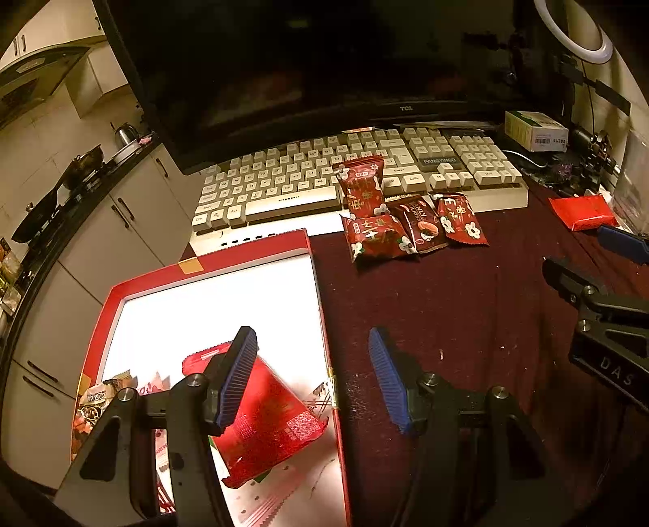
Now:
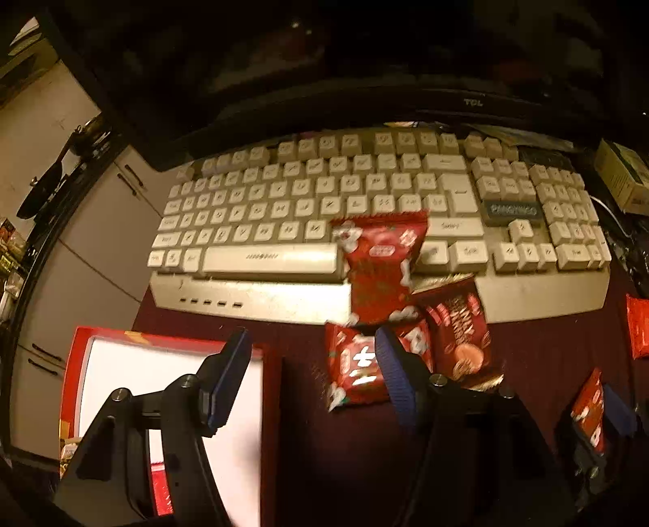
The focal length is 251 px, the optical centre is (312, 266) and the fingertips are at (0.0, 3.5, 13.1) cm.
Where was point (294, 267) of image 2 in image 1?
[310, 200]
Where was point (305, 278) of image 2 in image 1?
[317, 207]
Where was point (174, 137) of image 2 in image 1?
[194, 149]
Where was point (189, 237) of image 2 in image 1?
[229, 201]
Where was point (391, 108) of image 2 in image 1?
[352, 120]
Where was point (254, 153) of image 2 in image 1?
[270, 152]
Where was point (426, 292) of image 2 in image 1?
[391, 201]
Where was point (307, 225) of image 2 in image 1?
[314, 181]
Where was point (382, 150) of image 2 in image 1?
[352, 142]
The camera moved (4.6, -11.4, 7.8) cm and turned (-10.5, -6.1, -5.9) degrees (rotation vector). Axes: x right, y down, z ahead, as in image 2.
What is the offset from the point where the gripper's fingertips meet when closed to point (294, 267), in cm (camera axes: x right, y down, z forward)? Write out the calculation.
Same point in image 1: (310, 200)
Lens distortion: small
Without the rotation = (310, 200) rotated by (10.5, 6.1, 5.9) degrees = (347, 149)
Shift in y = 149 − 267 = -118 px
Pixels from centre = 149 − 266 = -117 px
Depth = (focal length × move down − pixels from centre × move ahead) / shift = (251 × (-11.4) − (-117) × 7.8) / (-118) = (-2861.4 − (-912.6)) / (-118) = -1948.8 / (-118) = 16.5 cm
Right of the camera = (x − centre x) × depth / focal length = (294 − 312) × 16.5 / 251 = -1.2 cm
Down from the camera = (y − centre y) × depth / focal length = (267 − 266) × 16.5 / 251 = 0.1 cm
Offset = (right, down, depth) − fingertips = (-1.2, 0.1, 16.5) − (0.0, 3.5, 13.1) = (-1.2, -3.4, 3.4) cm
Between the fingers? no
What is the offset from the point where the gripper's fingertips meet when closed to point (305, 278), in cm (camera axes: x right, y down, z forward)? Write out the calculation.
Same point in image 1: (317, 207)
Lens distortion: small
Without the rotation = (317, 207) rotated by (10.5, 6.1, 5.9) degrees = (354, 157)
Shift in y = 157 − 278 = -121 px
Pixels from centre = 157 − 266 = -109 px
Depth = (focal length × move down − pixels from centre × move ahead) / shift = (251 × (-11.4) − (-109) × 7.8) / (-121) = (-2861.4 − (-850.2)) / (-121) = -2011.2 / (-121) = 16.6 cm
Right of the camera = (x − centre x) × depth / focal length = (305 − 312) × 16.6 / 251 = -0.5 cm
Down from the camera = (y − centre y) × depth / focal length = (278 − 266) × 16.6 / 251 = 0.8 cm
Offset = (right, down, depth) − fingertips = (-0.5, 0.8, 16.6) − (0.0, 3.5, 13.1) = (-0.5, -2.7, 3.5) cm
Between the fingers? no
